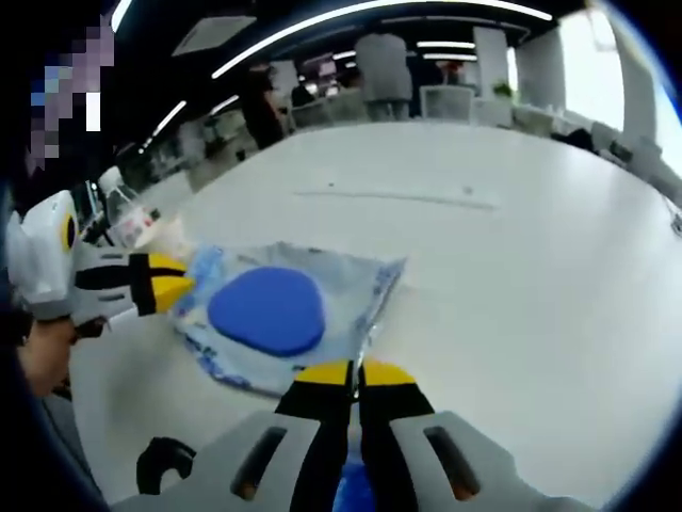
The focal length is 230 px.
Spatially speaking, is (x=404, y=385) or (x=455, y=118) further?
(x=455, y=118)

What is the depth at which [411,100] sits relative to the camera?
1519mm

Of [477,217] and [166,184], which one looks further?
[166,184]

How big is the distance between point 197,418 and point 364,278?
0.17 metres

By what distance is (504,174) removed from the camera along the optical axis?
284 millimetres

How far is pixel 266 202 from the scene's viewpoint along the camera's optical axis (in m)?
0.34

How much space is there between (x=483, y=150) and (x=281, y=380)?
50.7 centimetres

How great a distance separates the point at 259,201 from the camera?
352 mm

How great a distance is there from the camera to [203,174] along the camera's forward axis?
3.68 metres

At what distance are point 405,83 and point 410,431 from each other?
201.0cm

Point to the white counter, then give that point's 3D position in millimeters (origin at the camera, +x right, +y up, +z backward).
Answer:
(512, 245), at (151, 13, -174)

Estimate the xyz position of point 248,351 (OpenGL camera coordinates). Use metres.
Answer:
(-0.073, -0.065, -0.139)

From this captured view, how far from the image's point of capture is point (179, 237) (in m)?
0.18

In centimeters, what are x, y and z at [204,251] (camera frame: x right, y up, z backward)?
(-15.5, 0.9, -20.1)

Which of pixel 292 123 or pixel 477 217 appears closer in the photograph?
pixel 477 217

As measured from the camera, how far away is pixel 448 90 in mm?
1311

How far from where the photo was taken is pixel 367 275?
6.72 inches

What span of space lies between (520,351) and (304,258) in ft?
0.60
